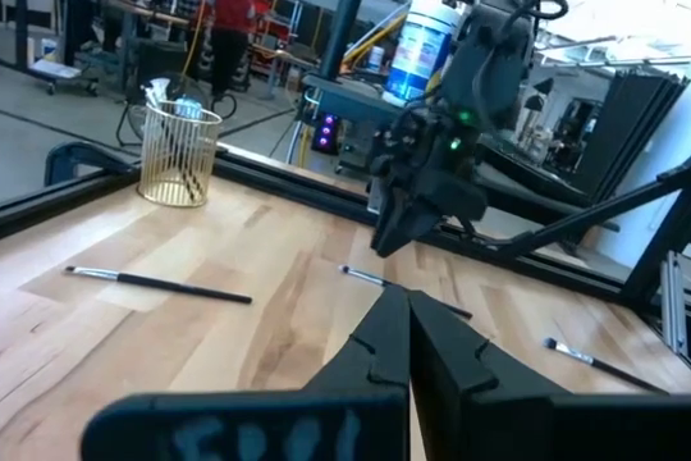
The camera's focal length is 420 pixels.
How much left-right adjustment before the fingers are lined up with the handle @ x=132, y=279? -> Left 20.3 cm.
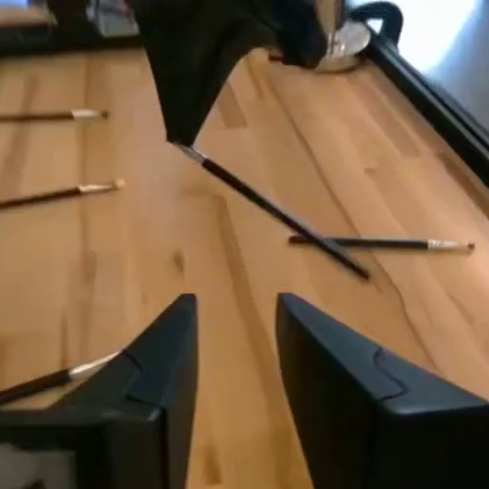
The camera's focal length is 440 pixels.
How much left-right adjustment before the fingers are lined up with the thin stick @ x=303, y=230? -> Right 6.9 cm.
